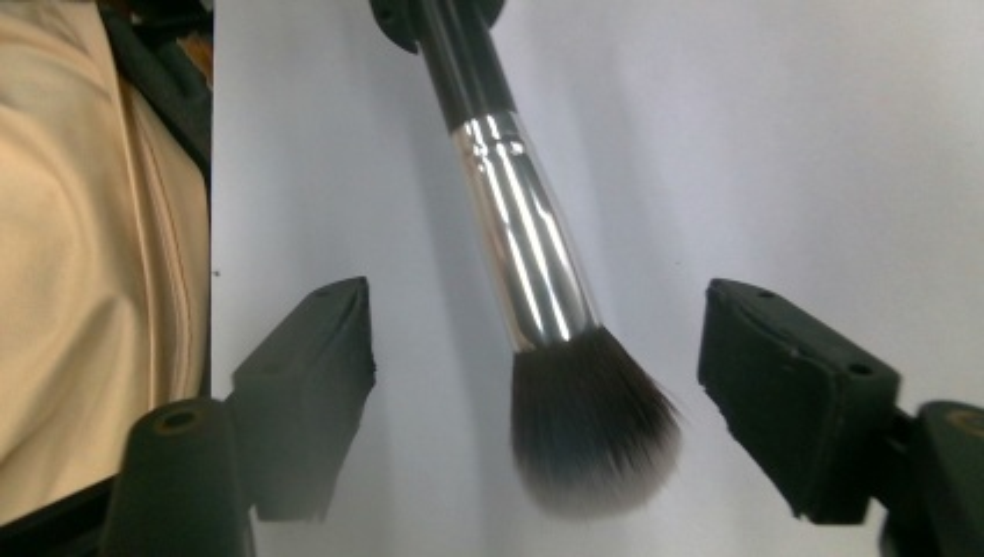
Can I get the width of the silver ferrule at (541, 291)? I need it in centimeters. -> 1.7 centimeters
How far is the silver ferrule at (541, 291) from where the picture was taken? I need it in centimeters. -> 10.4 centimeters
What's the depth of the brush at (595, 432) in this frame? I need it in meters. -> 0.103 meters
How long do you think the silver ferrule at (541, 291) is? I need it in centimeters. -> 5.0 centimeters
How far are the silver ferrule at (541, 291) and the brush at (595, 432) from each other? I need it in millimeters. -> 31 millimeters
